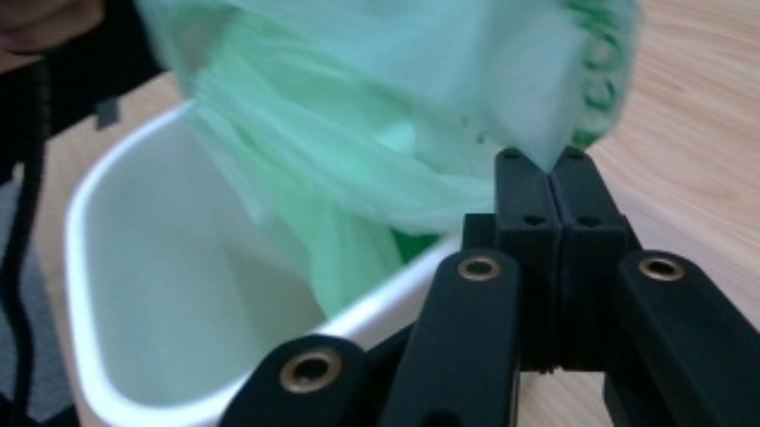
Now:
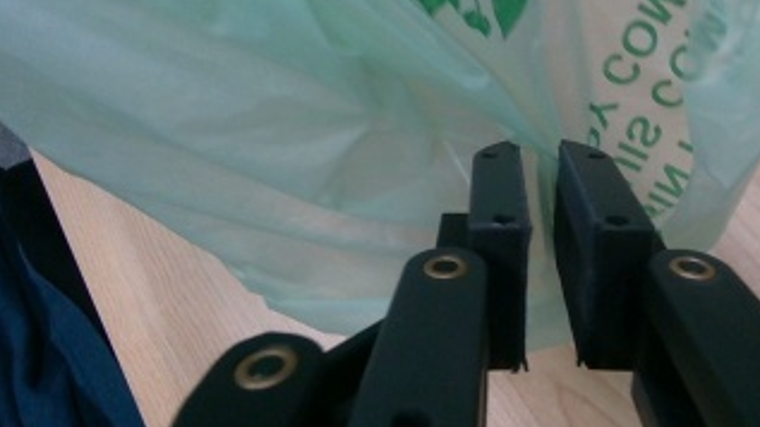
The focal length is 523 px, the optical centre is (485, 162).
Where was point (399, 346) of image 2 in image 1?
on the gripper
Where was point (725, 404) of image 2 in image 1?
on the gripper
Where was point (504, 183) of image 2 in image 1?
on the gripper
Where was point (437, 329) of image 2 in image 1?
on the gripper
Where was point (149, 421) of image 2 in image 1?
out of view
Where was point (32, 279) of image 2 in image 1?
out of view
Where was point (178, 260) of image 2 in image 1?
out of view
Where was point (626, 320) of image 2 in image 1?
on the gripper
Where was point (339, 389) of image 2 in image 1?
on the gripper
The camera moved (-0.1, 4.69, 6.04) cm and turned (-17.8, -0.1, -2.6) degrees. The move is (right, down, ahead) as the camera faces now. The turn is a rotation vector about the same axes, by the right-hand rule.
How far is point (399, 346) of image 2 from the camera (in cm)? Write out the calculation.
Match in image 1: it moves with the camera, so can't triangulate
Depth by eye ≈ 5.6 cm
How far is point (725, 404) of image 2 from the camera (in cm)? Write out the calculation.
Match in image 1: it moves with the camera, so can't triangulate
Depth by eye ≈ 5.0 cm
